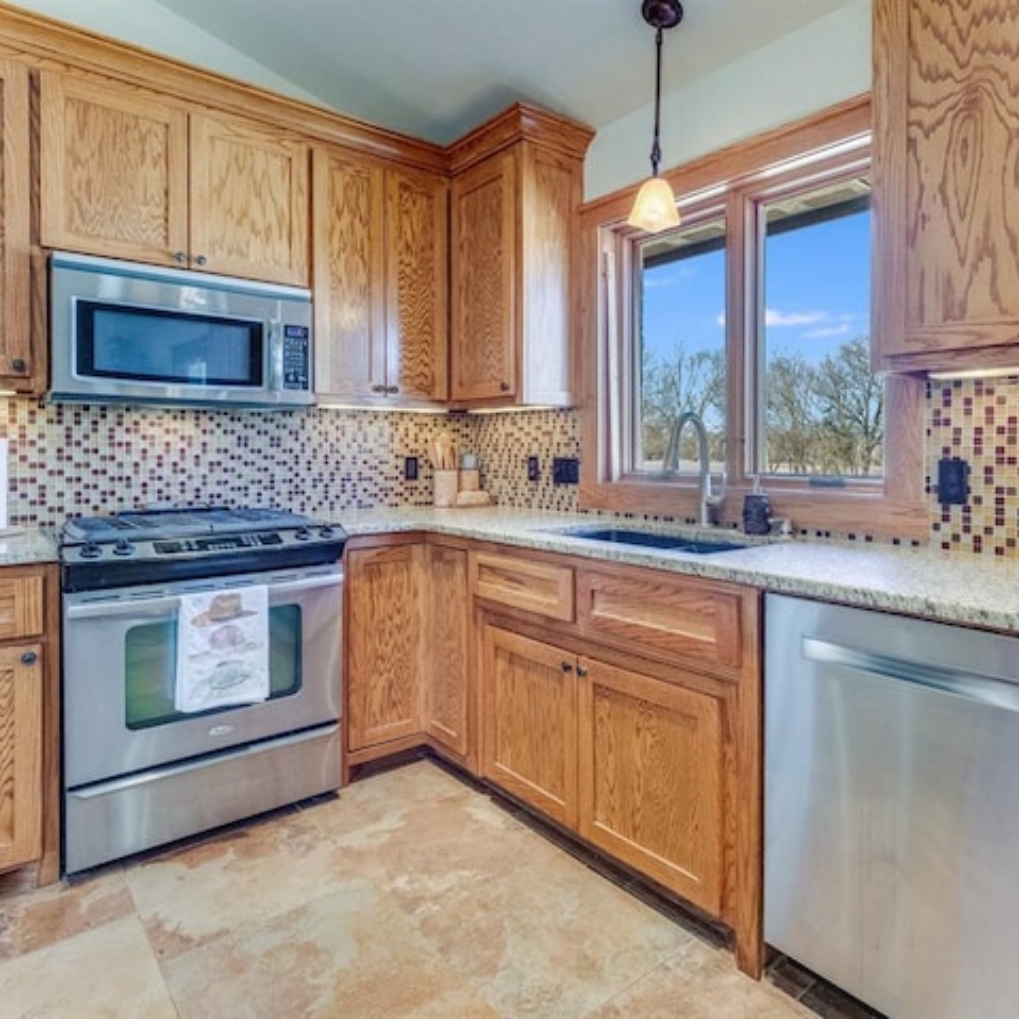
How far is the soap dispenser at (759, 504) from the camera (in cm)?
224.9
